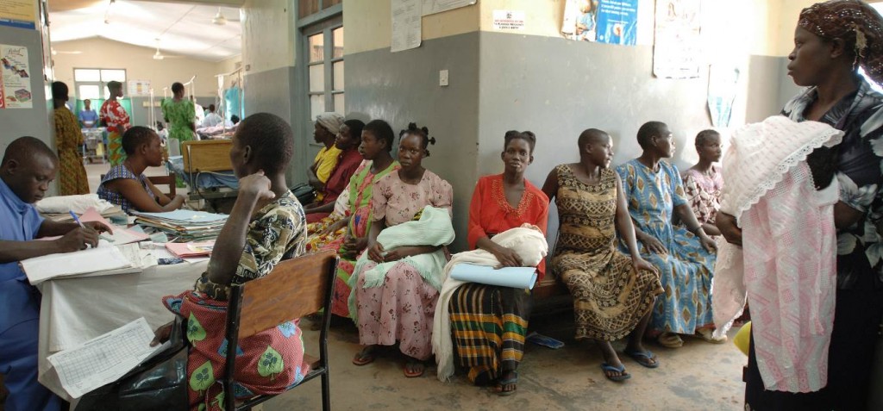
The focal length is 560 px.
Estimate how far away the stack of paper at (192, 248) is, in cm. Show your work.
Edges: (165, 247), (214, 244)
Real span ≈ 20.8 cm
Apparent span = √((214 - 165)² + (247 - 244)²) = 49 px
Distance from the camera = focal length × real span / apparent span = 560 × 20.8 / 49 = 237.7 cm
